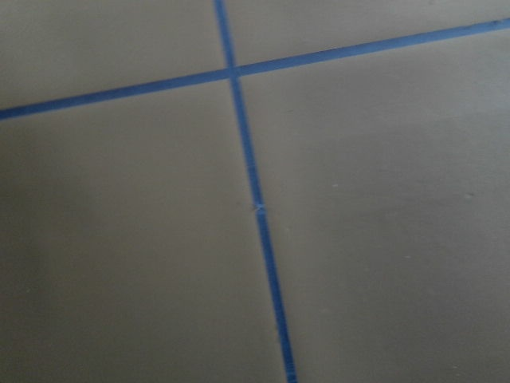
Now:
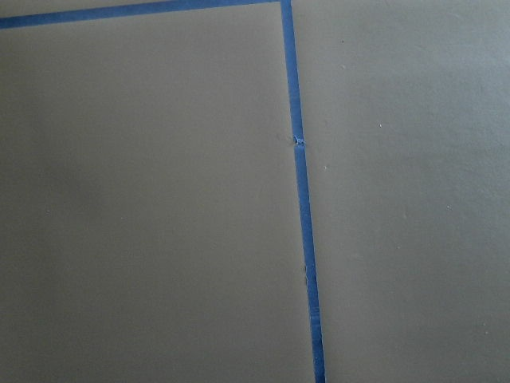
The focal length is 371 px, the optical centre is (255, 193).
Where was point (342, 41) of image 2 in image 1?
[291, 111]
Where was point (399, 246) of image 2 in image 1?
[364, 299]
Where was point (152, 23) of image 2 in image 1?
[112, 109]
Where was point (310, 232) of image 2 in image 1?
[278, 292]
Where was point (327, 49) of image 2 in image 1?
[277, 119]
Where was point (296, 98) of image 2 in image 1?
[253, 167]
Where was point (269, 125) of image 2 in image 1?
[230, 194]
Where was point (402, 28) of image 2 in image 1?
[346, 93]
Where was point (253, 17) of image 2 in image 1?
[206, 96]
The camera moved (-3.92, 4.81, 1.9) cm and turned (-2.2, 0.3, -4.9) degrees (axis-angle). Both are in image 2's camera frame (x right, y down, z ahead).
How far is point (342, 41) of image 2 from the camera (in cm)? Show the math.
In image 1: (291, 111)
Lens distortion: small
Without the rotation = (291, 111) rotated by (2.2, -0.3, 4.9) degrees = (297, 99)
Parallax in y = 99 - 41 = 58 px
Pixels from centre = 99 - 193 = -94 px
Depth = (focal length * move down - pixels from centre * move ahead) / parallax = (371 * 4.81 - (-94) * 1.9) / 58 = (1784.51 - (-178.6)) / 58 = 1963.11 / 58 = 33.8 cm
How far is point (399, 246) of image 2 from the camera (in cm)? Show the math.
In image 1: (364, 299)
Lens distortion: small
Without the rotation = (364, 299) rotated by (2.2, -0.3, 4.9) degrees = (352, 292)
Parallax in x = 352 - 399 = -47 px
Pixels from centre = 352 - 255 = 97 px
Depth = (focal length * move right - pixels from centre * move ahead) / parallax = (371 * (-3.92) - 97 * 1.9) / (-47) = (-1454.32 - 184.3) / (-47) = -1638.62 / (-47) = 34.9 cm
